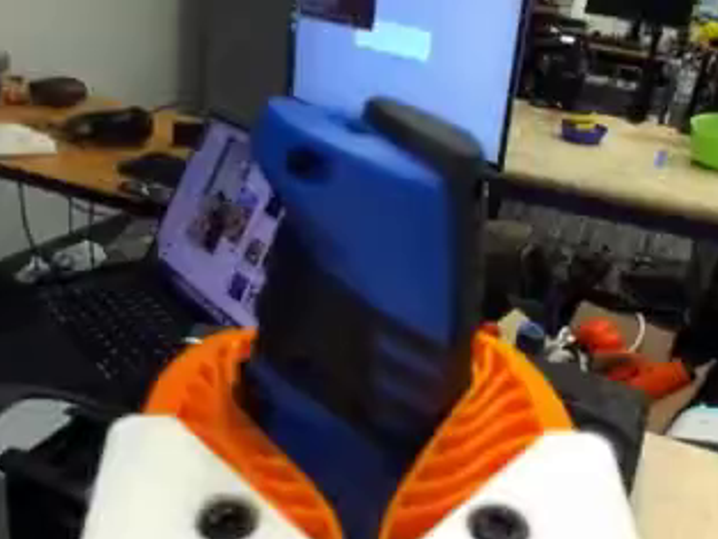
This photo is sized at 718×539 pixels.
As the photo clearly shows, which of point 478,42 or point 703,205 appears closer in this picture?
point 478,42

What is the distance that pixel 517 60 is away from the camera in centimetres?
139.6

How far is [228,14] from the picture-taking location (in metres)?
3.160

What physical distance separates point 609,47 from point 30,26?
3418mm

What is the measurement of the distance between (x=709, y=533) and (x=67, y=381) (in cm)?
60.2

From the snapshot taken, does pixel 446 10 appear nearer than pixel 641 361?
No

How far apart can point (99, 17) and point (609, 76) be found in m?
3.148

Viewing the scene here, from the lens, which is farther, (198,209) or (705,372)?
(705,372)

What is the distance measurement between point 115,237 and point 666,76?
3252 mm

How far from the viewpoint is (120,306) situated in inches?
36.93

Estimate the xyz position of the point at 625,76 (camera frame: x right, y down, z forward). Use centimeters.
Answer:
(152.2, -110.5, 488.2)

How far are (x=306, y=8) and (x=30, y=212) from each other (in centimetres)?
151.3

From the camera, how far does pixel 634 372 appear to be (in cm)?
109.8

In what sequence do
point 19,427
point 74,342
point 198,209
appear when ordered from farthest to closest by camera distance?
point 198,209 → point 74,342 → point 19,427

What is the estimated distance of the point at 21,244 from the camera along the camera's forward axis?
277.1 cm

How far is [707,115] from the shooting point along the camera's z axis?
2480 millimetres

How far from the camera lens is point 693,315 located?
2200 millimetres

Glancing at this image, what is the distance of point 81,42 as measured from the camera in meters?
2.701

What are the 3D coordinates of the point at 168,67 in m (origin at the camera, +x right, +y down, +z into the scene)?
(-0.719, -0.762, 3.157)

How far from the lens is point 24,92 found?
2007mm

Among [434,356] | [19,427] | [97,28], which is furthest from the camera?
[97,28]

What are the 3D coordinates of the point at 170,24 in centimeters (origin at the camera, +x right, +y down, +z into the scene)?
(-69.8, -91.0, 310.6)

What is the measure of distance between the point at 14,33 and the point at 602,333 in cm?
200.3
